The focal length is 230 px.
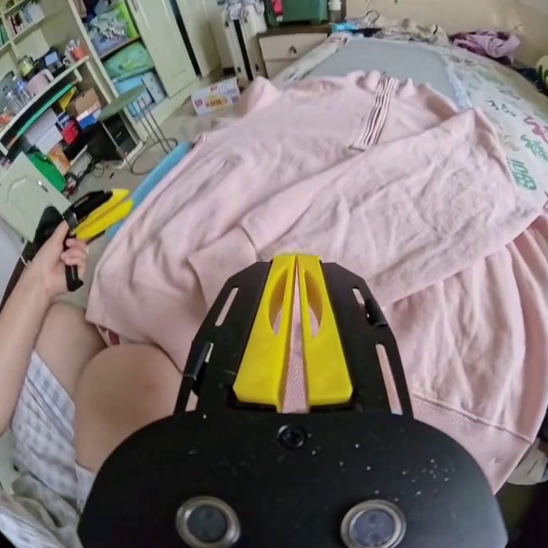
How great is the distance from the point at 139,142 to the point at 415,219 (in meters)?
2.47

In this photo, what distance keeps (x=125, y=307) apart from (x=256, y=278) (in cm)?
29.3

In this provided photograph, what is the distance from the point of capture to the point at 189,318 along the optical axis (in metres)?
0.28

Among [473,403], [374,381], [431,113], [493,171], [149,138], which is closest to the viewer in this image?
[374,381]

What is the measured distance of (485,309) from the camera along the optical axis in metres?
0.20

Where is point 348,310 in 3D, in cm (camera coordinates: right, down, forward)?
(2.8, 1.4, 8.3)

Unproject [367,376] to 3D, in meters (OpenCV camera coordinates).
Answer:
(0.028, 0.032, 0.062)

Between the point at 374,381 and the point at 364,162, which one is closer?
the point at 374,381

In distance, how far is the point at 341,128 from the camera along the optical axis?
394mm

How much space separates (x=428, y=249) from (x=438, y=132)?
307mm

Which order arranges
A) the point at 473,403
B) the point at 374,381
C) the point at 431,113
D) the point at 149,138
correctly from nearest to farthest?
1. the point at 374,381
2. the point at 473,403
3. the point at 431,113
4. the point at 149,138

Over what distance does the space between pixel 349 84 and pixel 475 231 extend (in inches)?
21.13

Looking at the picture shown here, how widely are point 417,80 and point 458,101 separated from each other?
6.73 inches

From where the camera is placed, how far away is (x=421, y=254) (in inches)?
9.49

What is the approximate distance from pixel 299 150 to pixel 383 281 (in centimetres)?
29.2

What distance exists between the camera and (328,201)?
1.027ft

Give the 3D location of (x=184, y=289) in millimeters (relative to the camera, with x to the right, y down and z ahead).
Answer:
(-119, 22, 293)

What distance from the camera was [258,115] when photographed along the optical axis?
0.48 m

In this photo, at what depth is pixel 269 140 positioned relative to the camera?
16.44 inches

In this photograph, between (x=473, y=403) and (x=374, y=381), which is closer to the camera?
(x=374, y=381)

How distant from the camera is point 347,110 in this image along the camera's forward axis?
424 millimetres

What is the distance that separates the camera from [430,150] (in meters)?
0.32
